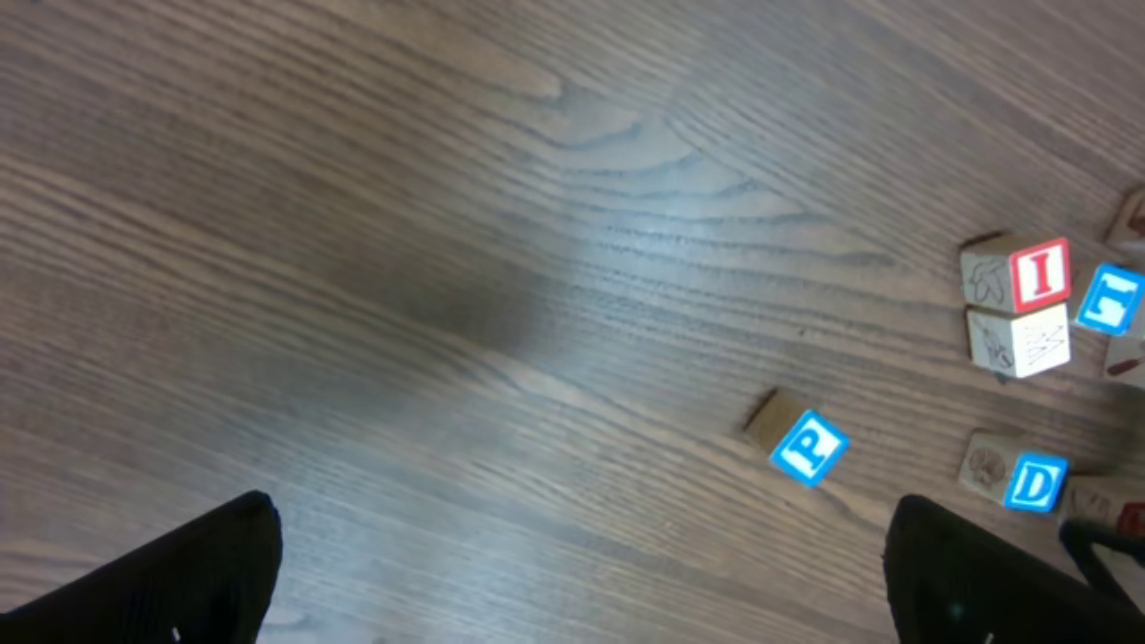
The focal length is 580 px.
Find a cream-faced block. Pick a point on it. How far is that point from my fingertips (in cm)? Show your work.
Where the fingertips would meet: at (569, 529), depth ≈ 9.5 cm
Cream-faced block: at (1020, 346), depth ≈ 27.9 cm
Ahead = object depth - fingertip depth = 27.9 - 9.5 = 18.4 cm
Right of the fingertips ≈ 21.7 cm
Down from the fingertips ≈ -2.3 cm
Total distance = sqrt(ahead^2 + right^2 + down^2) = sqrt(18.4^2 + 21.7^2 + (-2.3)^2) = 28.5 cm
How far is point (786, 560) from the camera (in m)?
0.321
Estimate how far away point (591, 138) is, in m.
0.260
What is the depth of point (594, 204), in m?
0.266
